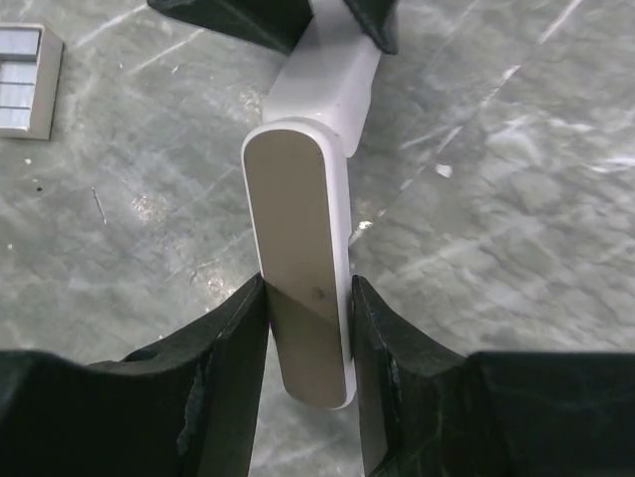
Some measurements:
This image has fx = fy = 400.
(1) Quick one: depth of point (379, 445) (mm)?
Solution: It's 72 millimeters away.
(2) Which object, point (374, 429) or point (523, 160), has more distance to the camera?
Solution: Point (523, 160) is the more distant one.
(3) Of point (313, 144) and point (117, 164), which has the smaller depth?
Solution: Going with point (313, 144).
(4) What's the depth to point (103, 149) (mm)?
Solution: Looks like 200 millimeters.
(5) Depth to point (614, 77), please. I need it in mm.
Solution: It's about 178 millimeters away.
(6) What distance separates point (374, 429) from point (117, 164) (mm)?
Solution: I get 181 millimeters.
(7) distance point (379, 445) and point (523, 160)
I need it in mm.
Solution: roughly 154 millimeters
